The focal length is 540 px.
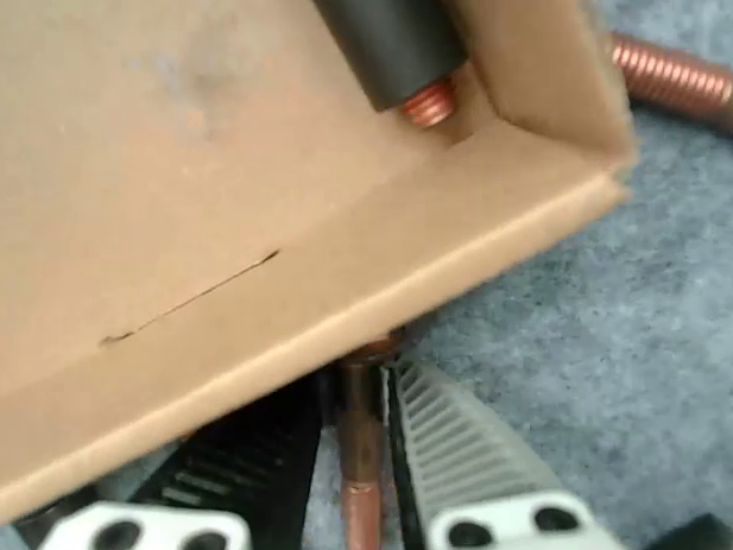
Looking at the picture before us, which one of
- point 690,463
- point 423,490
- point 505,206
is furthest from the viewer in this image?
point 690,463

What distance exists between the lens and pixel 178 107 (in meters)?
0.102

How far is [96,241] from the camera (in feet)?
0.368

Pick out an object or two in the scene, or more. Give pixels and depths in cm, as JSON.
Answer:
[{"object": "bare held bolt", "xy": [360, 492], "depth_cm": 12.4}]

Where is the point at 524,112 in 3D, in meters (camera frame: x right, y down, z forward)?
(0.024, -0.025, 0.082)

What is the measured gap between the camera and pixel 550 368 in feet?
0.396

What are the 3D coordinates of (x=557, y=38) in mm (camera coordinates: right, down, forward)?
(22, -27, 61)

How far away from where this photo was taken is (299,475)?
0.100 metres

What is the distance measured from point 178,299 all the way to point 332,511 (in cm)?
6.8

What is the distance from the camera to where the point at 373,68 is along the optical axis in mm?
86

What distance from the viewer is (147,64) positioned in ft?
0.326

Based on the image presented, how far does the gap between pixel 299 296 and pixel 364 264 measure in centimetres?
1.1

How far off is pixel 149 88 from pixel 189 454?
2.63 inches

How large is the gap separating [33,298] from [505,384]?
10.6cm

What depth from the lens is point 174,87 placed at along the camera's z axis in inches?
3.95

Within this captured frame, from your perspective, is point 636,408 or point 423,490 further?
point 636,408

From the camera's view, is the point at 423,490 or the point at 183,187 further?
the point at 183,187

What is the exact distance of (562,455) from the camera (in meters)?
0.129
